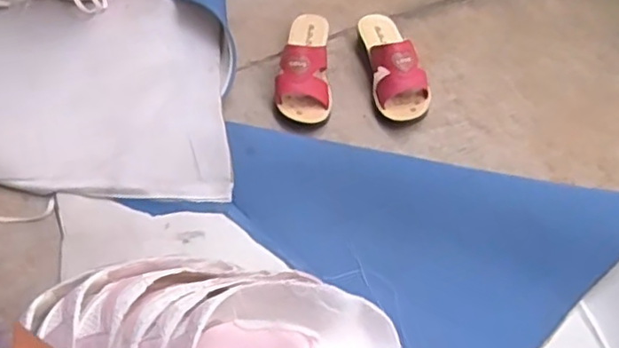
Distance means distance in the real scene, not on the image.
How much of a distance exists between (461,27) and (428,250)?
1.660ft

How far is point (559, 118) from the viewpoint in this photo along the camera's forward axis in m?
1.031

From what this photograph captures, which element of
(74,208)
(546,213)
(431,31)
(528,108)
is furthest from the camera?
(431,31)

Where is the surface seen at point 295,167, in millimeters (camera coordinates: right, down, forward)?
(-19, -9, 895)

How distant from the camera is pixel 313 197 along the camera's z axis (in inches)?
34.65

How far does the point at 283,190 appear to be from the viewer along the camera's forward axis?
890 millimetres

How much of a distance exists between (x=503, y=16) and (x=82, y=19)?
0.748 meters

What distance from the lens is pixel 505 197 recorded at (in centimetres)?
81.6

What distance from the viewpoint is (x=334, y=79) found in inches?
42.45

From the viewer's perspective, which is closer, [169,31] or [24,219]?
[24,219]

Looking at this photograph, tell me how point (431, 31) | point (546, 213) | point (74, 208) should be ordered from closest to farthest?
1. point (546, 213)
2. point (74, 208)
3. point (431, 31)

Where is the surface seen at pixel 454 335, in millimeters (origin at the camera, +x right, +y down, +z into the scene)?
(178, 198, 797)

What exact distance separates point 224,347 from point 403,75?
1.842 ft

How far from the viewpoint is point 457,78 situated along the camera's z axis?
1.080 metres

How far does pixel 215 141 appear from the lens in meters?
0.938

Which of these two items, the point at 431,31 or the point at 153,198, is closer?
the point at 153,198

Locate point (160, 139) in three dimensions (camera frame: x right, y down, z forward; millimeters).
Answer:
(-222, -51, 949)

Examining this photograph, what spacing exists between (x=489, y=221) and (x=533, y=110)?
30.8 centimetres

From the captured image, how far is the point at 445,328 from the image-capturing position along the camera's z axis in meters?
0.802

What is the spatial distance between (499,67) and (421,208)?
38.5cm

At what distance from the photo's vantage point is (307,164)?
893 mm

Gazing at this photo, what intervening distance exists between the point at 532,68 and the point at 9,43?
0.892m

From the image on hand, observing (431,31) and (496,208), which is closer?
(496,208)
